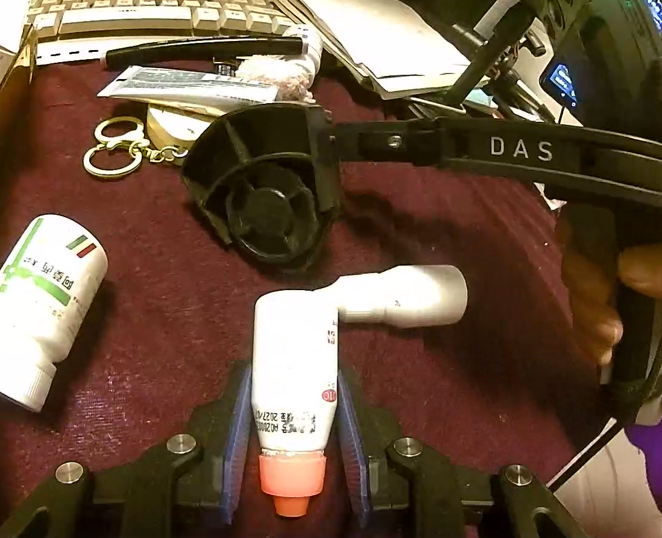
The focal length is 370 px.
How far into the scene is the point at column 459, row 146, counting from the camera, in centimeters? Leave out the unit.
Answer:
11.5
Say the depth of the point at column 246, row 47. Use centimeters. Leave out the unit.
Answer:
21.6
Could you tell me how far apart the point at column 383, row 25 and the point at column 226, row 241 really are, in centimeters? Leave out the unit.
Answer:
30.1
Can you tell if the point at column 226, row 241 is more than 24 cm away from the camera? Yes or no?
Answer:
no
